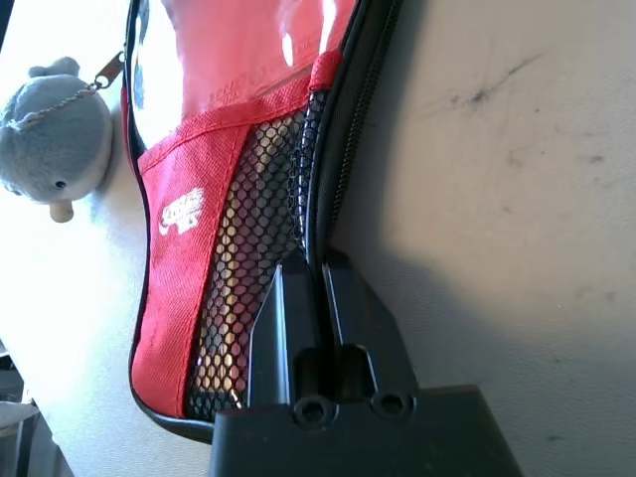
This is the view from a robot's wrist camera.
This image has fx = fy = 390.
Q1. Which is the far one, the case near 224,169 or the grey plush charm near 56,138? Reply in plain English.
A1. In this photo, of the case near 224,169 and the grey plush charm near 56,138, the more distant one is the grey plush charm.

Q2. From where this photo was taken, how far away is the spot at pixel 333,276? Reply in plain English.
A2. The spot at pixel 333,276 appears at a camera distance of 0.107 metres.

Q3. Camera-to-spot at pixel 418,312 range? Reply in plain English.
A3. The spot at pixel 418,312 lies at roughly 0.124 metres from the camera.

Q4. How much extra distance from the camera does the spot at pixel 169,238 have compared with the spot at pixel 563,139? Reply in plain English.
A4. From the viewpoint, the spot at pixel 169,238 is farther than the spot at pixel 563,139 by approximately 0.073 metres.

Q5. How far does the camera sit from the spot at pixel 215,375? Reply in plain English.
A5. The spot at pixel 215,375 is at a depth of 0.141 metres.

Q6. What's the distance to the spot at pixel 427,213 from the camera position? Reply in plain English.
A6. The z-distance from the camera to the spot at pixel 427,213 is 0.127 metres.

